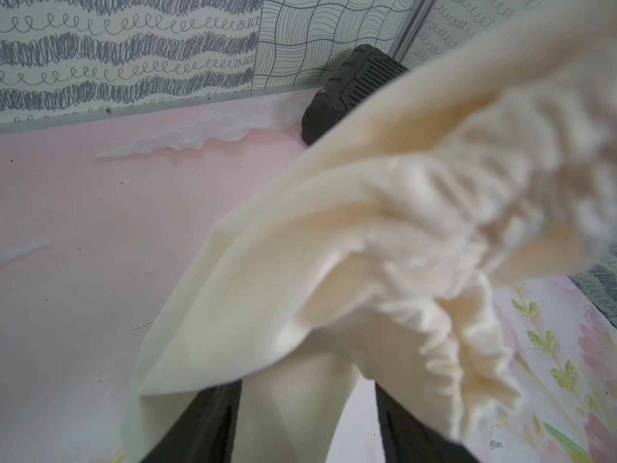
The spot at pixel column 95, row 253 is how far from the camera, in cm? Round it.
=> The spot at pixel column 95, row 253 sits about 27cm away.
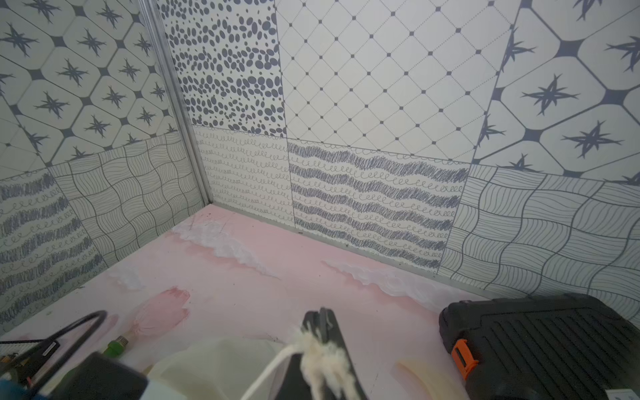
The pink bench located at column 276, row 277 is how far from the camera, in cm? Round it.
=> The pink bench located at column 276, row 277 sits about 55cm away.
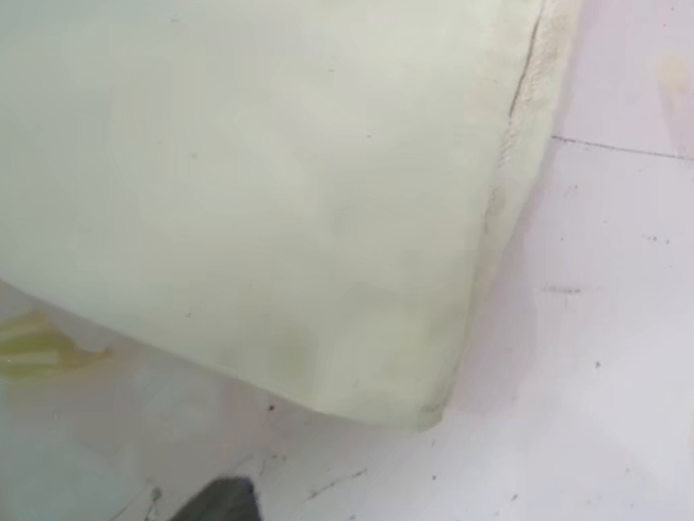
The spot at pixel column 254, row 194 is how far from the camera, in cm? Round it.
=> The spot at pixel column 254, row 194 sits about 20cm away.
